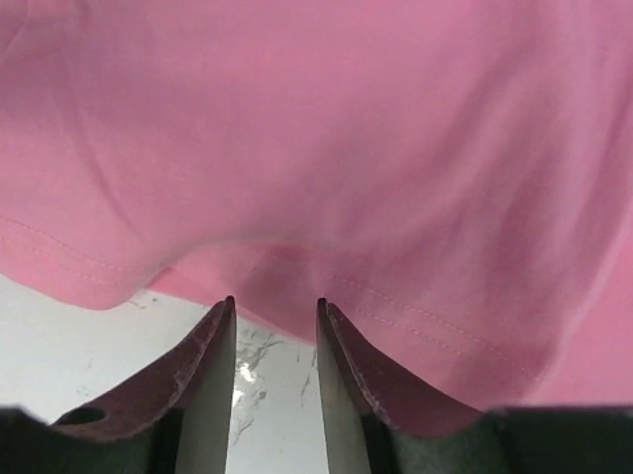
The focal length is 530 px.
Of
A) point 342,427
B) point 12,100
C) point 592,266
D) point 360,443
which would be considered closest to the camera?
point 360,443

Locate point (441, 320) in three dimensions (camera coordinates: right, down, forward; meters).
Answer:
(0.038, 0.026, 0.163)

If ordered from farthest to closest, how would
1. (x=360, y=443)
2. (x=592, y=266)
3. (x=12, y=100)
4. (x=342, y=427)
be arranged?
(x=592, y=266) > (x=12, y=100) > (x=342, y=427) > (x=360, y=443)

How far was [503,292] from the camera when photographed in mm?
162

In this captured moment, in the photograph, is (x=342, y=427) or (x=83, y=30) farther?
(x=83, y=30)

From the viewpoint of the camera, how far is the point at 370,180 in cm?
15.6

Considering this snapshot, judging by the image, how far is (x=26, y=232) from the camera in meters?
0.149

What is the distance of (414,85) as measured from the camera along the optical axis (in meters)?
0.152

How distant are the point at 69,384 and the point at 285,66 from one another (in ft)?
0.400

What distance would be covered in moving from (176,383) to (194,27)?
0.101 m

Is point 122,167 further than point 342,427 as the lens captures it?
Yes

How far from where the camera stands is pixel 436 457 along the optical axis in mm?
45

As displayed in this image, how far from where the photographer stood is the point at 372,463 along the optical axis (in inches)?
2.40

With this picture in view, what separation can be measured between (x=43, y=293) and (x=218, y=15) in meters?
0.099

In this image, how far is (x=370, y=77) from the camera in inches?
5.92

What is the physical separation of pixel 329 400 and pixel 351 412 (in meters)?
0.036

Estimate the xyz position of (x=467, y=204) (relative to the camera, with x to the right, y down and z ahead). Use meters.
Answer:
(0.044, -0.010, 0.159)

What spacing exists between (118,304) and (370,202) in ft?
0.275

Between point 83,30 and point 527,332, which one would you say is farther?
point 527,332

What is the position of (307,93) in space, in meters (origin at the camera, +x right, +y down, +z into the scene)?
(-0.003, -0.041, 0.150)

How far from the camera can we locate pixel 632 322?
175mm

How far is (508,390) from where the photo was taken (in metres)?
0.168

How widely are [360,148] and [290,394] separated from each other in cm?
8.2
